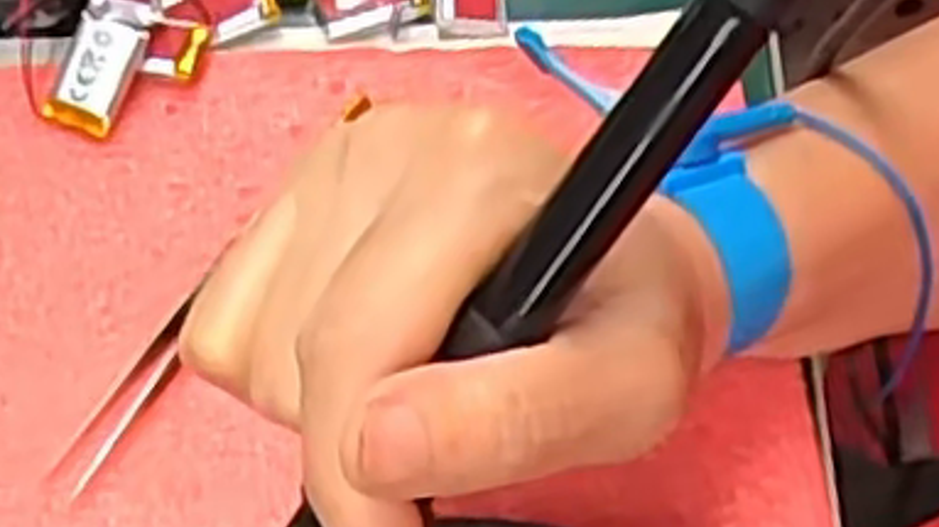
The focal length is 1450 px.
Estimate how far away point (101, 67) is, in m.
0.390
